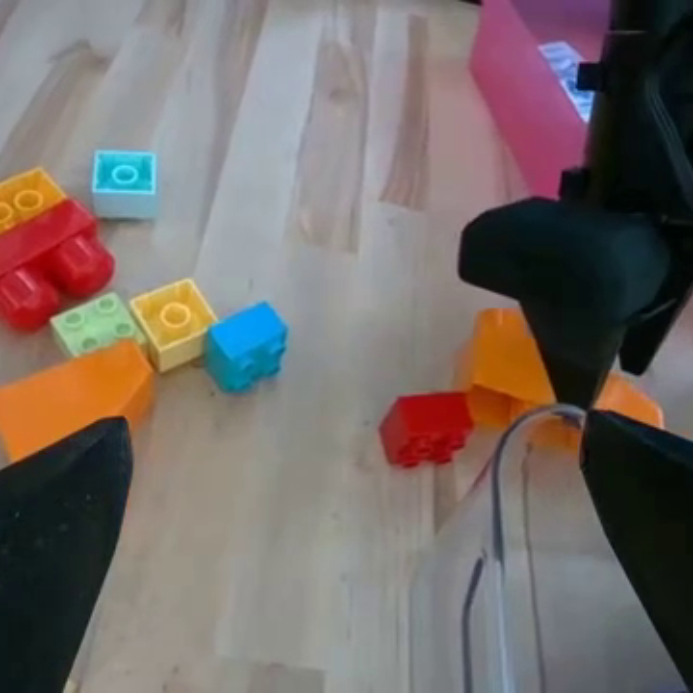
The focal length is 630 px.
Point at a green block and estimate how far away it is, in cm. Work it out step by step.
Pixel: (91, 326)
Edge pixels: (60, 344), (132, 317)
Size in the image = sqrt((132 - 60)^2 + (344 - 317)^2) = 77 px
True size: about 3.3 cm
Depth = focal length * true size / size in the image = 630 * 3.3 / 77 = 27.0 cm
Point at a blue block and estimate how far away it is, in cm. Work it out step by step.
Pixel: (245, 343)
Edge pixels: (229, 317), (263, 377)
Size in the image = sqrt((263 - 229)^2 + (377 - 317)^2) = 69 px
True size: about 3.3 cm
Depth = focal length * true size / size in the image = 630 * 3.3 / 69 = 30.1 cm
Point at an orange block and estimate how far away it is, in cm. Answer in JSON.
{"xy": [95, 387], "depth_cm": 25.3}
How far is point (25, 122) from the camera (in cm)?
37.2
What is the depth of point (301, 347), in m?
0.319
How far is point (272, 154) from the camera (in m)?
0.396
